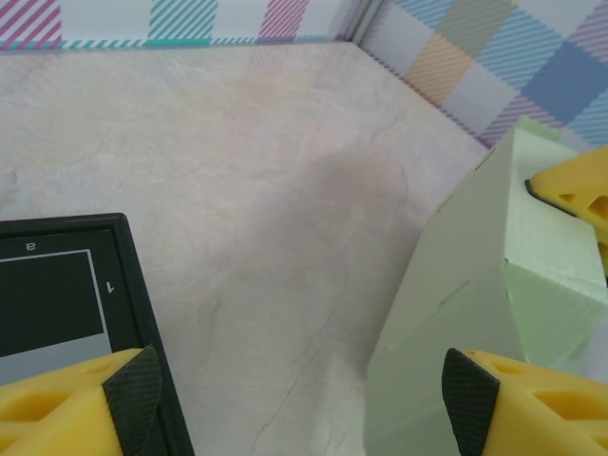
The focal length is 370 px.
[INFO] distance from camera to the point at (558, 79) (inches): 21.6
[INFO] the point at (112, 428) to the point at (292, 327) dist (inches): 6.4
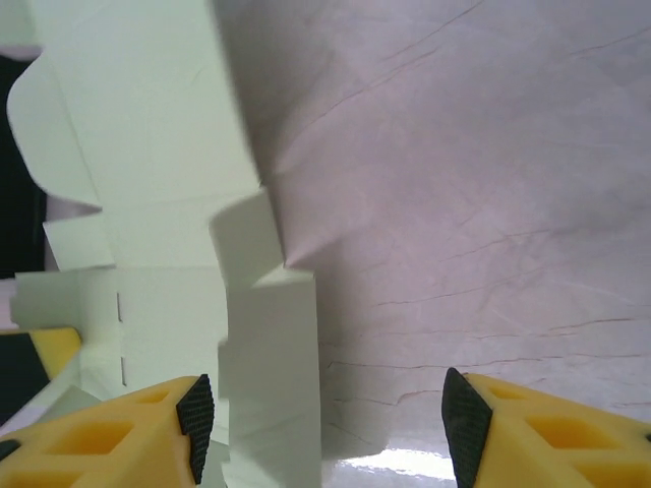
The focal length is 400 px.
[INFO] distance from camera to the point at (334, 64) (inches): 6.9
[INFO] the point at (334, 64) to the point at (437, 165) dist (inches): 2.6
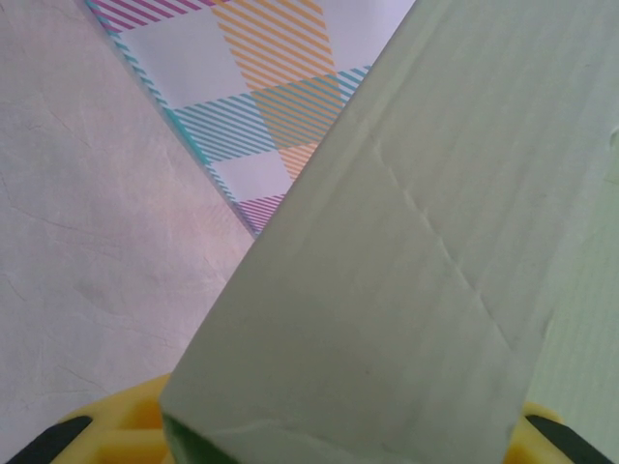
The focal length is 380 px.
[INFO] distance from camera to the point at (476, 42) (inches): 3.0
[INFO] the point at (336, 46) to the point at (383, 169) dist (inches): 12.3
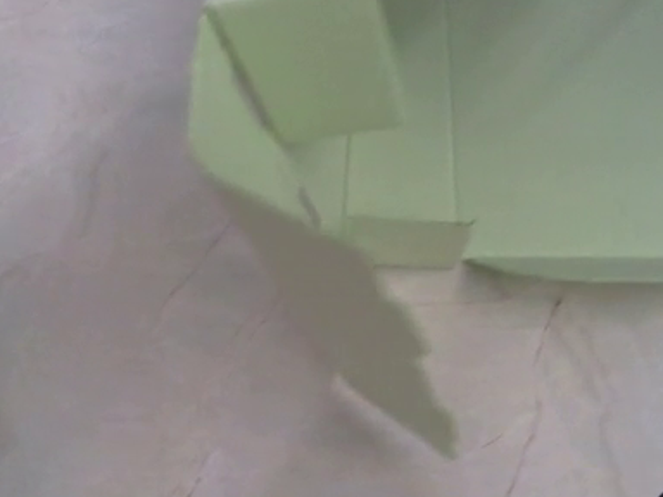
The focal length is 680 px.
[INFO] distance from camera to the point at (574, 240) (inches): 8.8
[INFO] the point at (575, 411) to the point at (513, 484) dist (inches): 1.2
